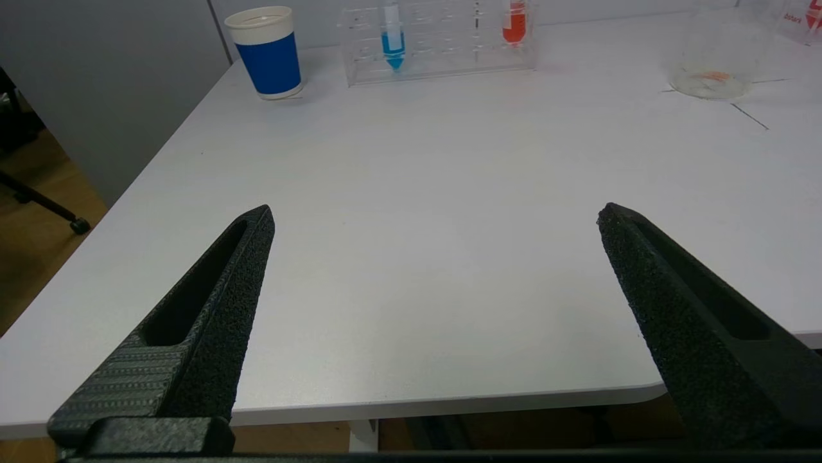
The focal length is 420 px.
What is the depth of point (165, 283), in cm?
29.9
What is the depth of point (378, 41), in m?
0.551
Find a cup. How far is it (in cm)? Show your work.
Position in the image: (261, 26)
Edge pixels: (241, 57), (296, 49)
Span in the image = sqrt((296 - 241)^2 + (57 - 49)^2) = 56 px
Actual span ≈ 6.5 cm
Depth = focal length * actual span / span in the image = 420 * 6.5 / 56 = 48.8 cm
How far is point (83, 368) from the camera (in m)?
0.253
